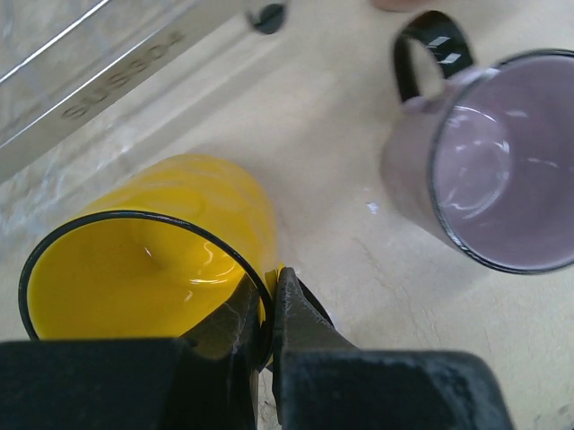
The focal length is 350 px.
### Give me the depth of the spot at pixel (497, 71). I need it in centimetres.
Its depth is about 13.3 cm.

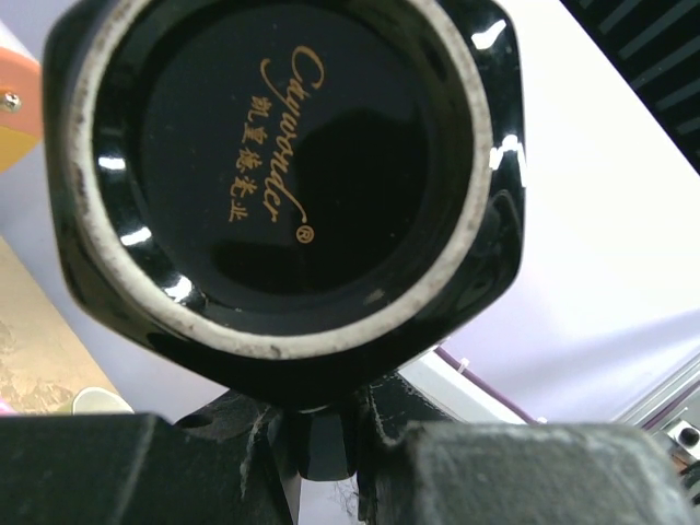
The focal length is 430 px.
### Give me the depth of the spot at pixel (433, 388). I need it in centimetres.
Its depth is about 35.1 cm.

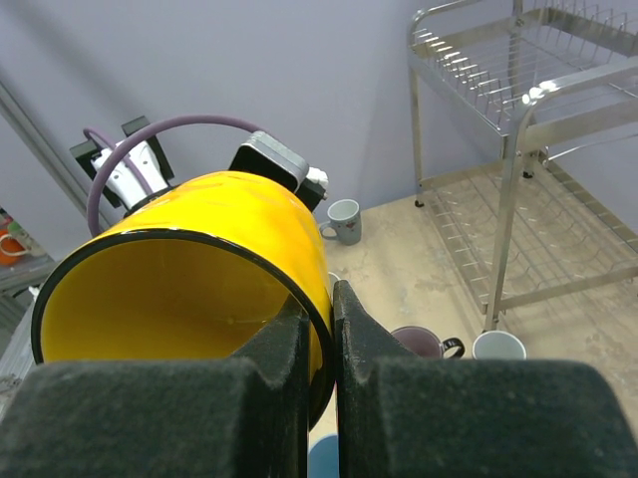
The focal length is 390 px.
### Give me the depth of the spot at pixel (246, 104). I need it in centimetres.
Its depth is about 80.1 cm.

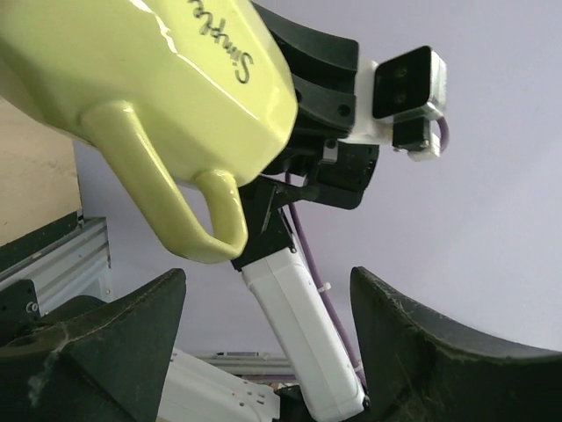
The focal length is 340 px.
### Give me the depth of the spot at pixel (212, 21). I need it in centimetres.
Its depth is about 9.8 cm.

